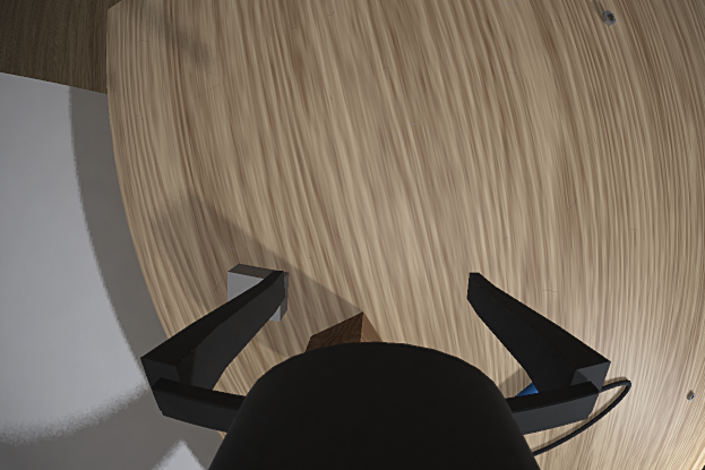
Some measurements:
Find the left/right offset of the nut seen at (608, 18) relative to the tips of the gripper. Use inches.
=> Looks like 8.5 inches right.
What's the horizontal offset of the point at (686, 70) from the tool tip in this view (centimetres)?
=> Just about 34.6 centimetres right.
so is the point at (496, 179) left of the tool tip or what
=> No.
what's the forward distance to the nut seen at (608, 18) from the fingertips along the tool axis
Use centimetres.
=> The nut seen at (608, 18) is 8.5 centimetres ahead.
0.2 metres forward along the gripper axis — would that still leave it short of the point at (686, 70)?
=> No.
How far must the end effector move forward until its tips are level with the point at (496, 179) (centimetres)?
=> 8.9 centimetres or so.
